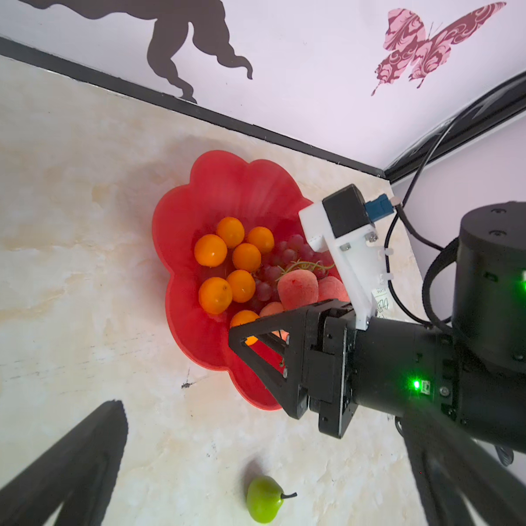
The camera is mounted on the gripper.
Prompt: In pixel coordinates where y counts downward from the top row, which of the green fruit located at [264, 495] or the orange ball located at [247, 254] has the larger y value?
Response: the green fruit

Prompt: Scrolling through this picture from its upper end, which of the green fruit located at [264, 495] or the orange ball located at [247, 254] do you come across first?
Response: the orange ball

